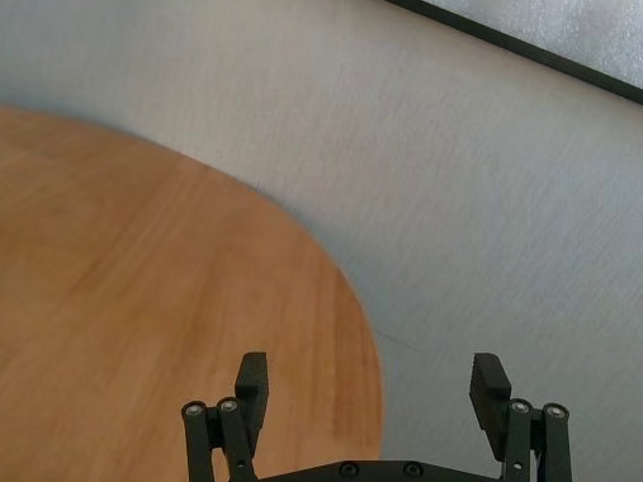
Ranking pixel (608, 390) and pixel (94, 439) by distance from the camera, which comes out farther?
My answer is pixel (608, 390).

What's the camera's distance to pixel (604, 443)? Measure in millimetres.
About 599 mm.

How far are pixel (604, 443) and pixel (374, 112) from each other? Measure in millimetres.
Around 486 mm.

